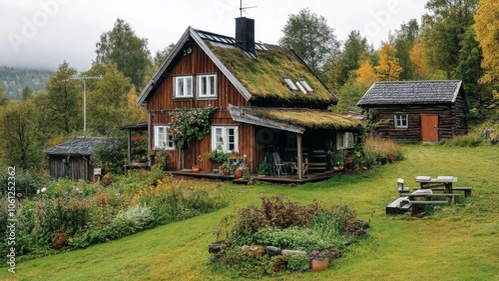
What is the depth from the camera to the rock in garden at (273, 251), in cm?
979.7
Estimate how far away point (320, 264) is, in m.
9.305
